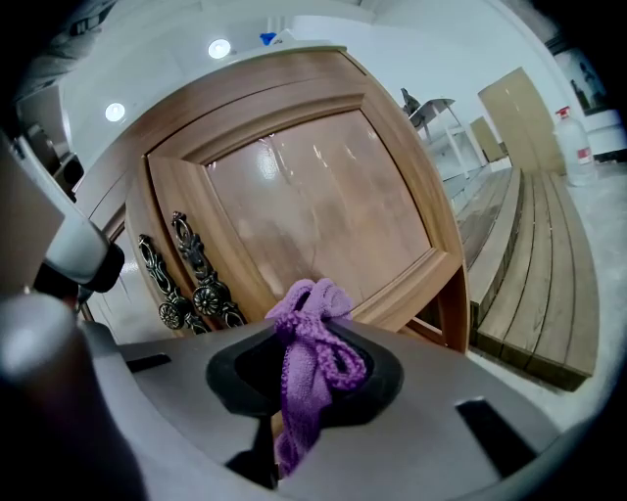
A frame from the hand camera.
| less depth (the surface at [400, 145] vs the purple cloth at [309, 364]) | purple cloth at [309, 364] |
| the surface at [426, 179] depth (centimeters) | 13.3 |
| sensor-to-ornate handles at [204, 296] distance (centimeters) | 8.3 |
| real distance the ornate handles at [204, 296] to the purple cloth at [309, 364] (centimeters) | 7.8 |
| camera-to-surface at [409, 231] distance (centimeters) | 13.8 |
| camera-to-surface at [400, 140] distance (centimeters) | 12.8 |
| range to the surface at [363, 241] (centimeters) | 12.9 |
